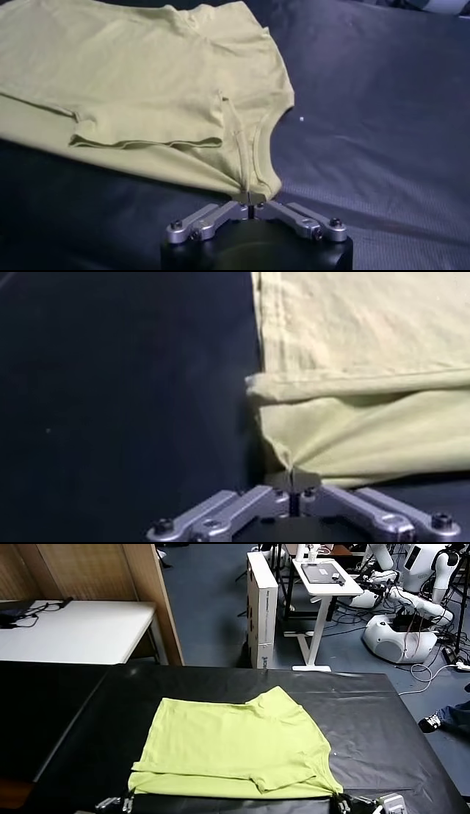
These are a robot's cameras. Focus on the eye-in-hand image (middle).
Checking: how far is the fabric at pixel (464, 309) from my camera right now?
Approximately 31.6 cm.
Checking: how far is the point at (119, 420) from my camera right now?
Approximately 29.9 cm.
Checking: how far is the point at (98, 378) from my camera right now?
Approximately 33.5 cm.
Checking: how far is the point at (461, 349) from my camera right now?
Approximately 28.3 cm.
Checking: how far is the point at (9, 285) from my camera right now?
Approximately 48.0 cm.
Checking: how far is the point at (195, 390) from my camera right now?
Approximately 30.7 cm.
